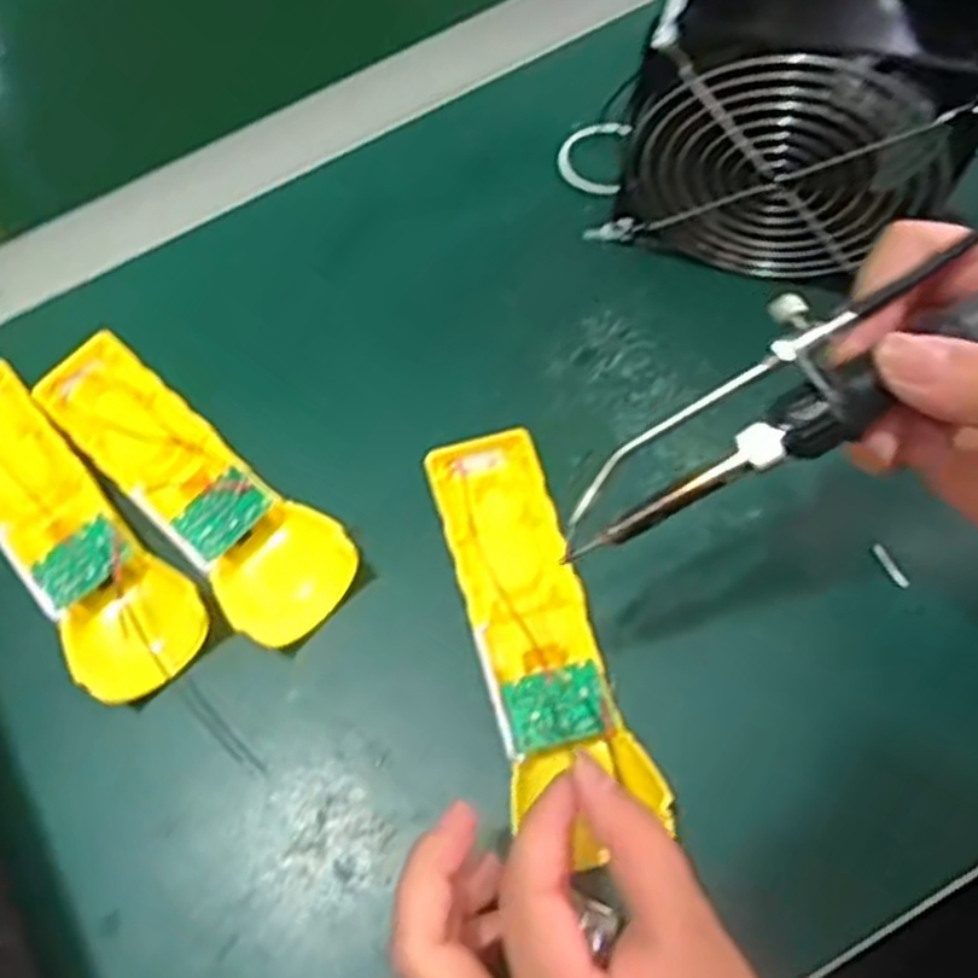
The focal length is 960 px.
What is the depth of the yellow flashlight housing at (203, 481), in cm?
39.3
